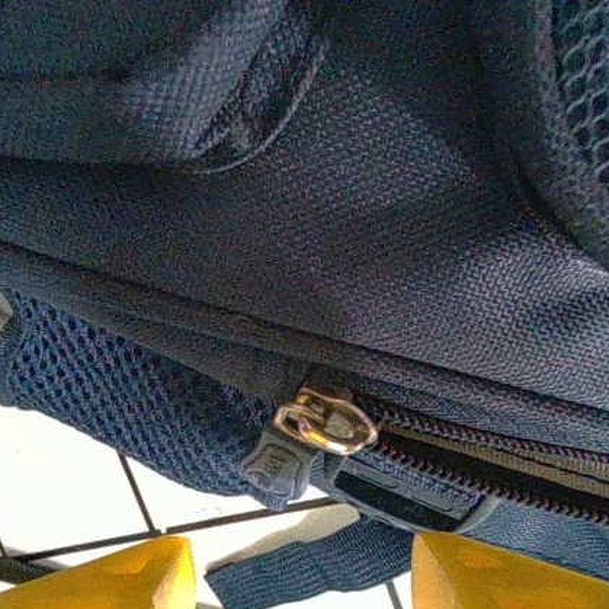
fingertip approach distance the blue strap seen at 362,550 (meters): 0.092
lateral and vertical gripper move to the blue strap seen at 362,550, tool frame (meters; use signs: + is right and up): +0.025, -0.089
